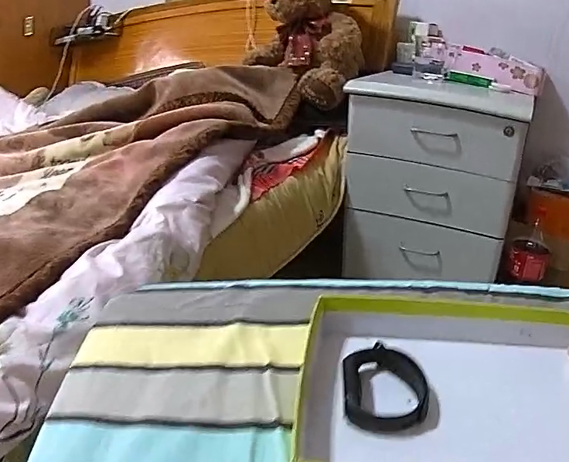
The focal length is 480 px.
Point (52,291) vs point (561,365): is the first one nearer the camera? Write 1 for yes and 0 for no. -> 0
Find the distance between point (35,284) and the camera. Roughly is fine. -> 54 cm.
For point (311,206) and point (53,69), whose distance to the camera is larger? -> Point (53,69).
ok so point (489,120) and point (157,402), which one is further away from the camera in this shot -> Point (489,120).
